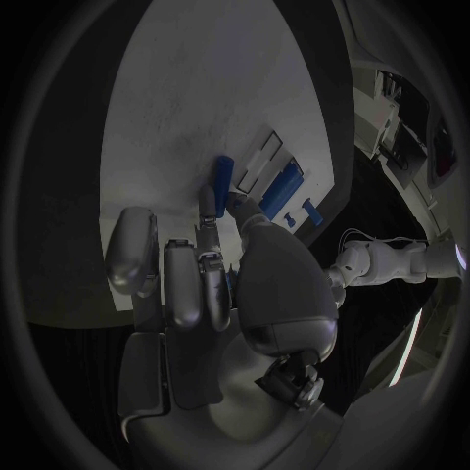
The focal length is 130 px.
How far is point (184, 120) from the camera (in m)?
0.076
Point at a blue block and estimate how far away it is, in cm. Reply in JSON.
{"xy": [279, 191], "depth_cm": 13.4}
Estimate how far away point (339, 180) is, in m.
0.274
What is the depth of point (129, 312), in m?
0.223
